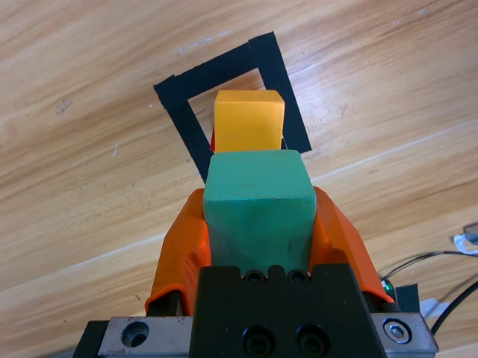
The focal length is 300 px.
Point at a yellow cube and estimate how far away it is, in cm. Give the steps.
Position in the image: (248, 115)
Edges: (214, 121), (283, 121)
Size in pixels = 283 - 214 = 69 px
True size ~ 3.9 cm
Depth = focal length * true size / size in pixels = 300 * 3.9 / 69 = 17.0 cm
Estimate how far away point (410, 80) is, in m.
0.23
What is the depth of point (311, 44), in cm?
22.2
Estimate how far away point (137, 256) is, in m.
0.31
